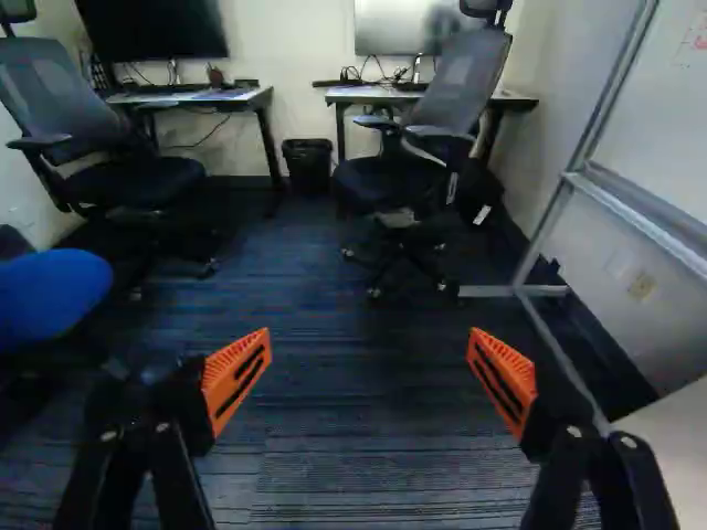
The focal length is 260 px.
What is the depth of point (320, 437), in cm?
87.9
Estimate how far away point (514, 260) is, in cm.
159.4
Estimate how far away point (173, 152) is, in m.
2.161
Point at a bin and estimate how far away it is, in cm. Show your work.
Position in the image: (307, 165)
Opposite edges: (307, 138), (307, 195)
Apparent size = 195 - 138 = 57 px
True size ≈ 43.1 cm
Depth = focal length · true size / apparent size = 260 · 43.1 / 57 = 196.6 cm
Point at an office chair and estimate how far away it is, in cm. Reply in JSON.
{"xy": [425, 133], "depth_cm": 80.0}
